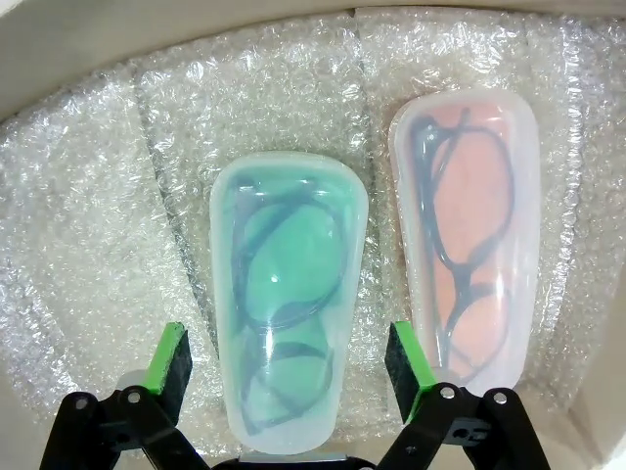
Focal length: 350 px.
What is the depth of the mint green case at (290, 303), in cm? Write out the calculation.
True size: about 6.4 cm
Edges: (214, 303), (354, 303)
Size in pixels = 354 - 214 = 140 px
Depth = focal length * true size / size in pixels = 350 * 6.4 / 140 = 16.0 cm
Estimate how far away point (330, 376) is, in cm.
16.9
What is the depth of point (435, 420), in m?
0.09
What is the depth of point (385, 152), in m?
0.14
